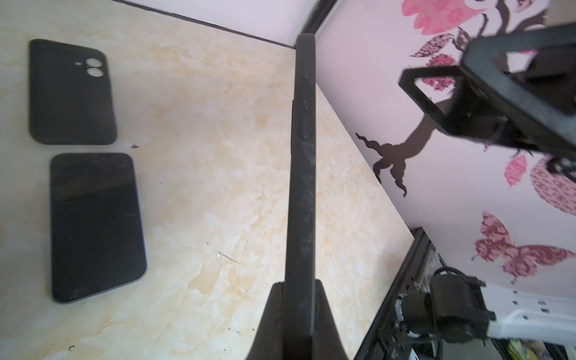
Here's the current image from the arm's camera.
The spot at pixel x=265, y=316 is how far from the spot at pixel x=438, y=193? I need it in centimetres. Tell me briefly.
Around 70.8 centimeters.

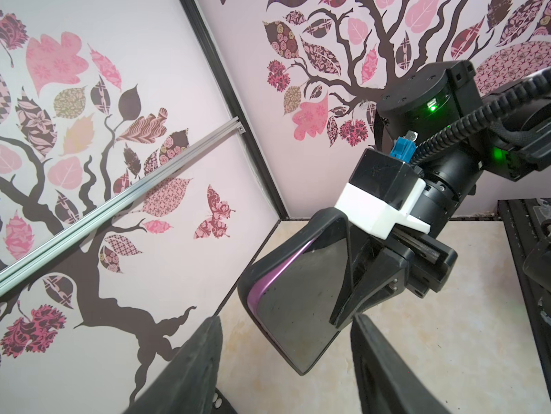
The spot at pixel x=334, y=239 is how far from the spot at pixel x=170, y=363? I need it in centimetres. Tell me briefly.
Around 9.5 centimeters.

